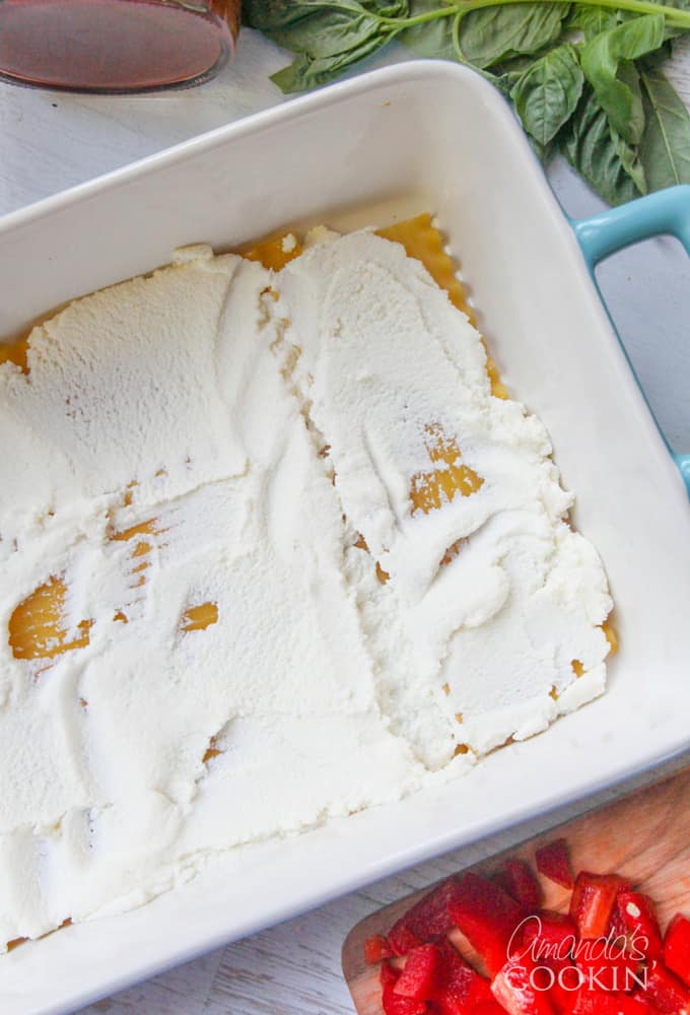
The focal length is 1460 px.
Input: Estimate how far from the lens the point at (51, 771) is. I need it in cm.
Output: 53.7
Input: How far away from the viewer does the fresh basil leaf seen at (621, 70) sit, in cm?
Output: 53.8
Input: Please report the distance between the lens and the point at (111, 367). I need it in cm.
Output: 54.1
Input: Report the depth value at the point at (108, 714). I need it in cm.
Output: 54.0
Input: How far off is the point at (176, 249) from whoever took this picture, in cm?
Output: 53.4
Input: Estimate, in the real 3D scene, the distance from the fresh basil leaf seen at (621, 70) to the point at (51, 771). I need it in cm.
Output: 33.3
